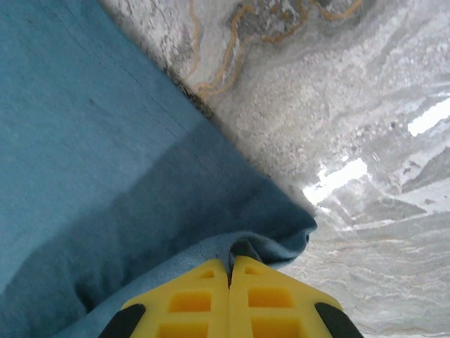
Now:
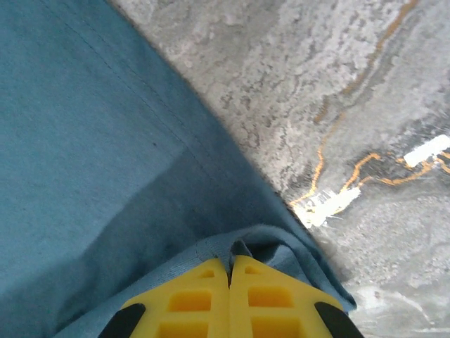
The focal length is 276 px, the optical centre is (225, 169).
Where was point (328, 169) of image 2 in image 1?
[204, 33]
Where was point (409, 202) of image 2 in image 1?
[297, 64]
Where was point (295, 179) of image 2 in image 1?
[176, 51]
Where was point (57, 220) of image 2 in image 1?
out of view
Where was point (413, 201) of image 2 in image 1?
[301, 62]
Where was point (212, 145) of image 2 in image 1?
[89, 21]
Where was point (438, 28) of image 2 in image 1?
out of view
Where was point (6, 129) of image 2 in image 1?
out of view
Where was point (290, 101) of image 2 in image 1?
out of view
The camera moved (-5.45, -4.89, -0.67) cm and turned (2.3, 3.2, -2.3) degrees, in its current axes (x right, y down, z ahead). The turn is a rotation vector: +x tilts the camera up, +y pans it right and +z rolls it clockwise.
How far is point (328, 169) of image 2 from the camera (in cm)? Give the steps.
Match in image 1: (204, 33)
Lens distortion: small
Without the rotation = (204, 33) rotated by (-2.3, -3.2, 2.3) degrees = (194, 45)
Shift in x = 194 - 328 = -134 px
Pixels from centre = 194 - 225 = -31 px
Depth = (focal length × move right - pixels from centre × move ahead) / shift = (276 × (-5.45) - (-31) × (-0.67)) / (-134) = (-1504.2 - 20.77) / (-134) = -1524.97 / (-134) = 11.4 cm
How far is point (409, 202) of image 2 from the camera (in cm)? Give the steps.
Match in image 1: (297, 64)
Lens distortion: small
Without the rotation = (297, 64) rotated by (-2.3, -3.2, 2.3) degrees = (284, 80)
Shift in x = 284 - 409 = -125 px
Pixels from centre = 284 - 225 = 59 px
Depth = (focal length × move right - pixels from centre × move ahead) / shift = (276 × (-5.45) - 59 × (-0.67)) / (-125) = (-1504.2 - (-39.53)) / (-125) = -1464.67 / (-125) = 11.7 cm
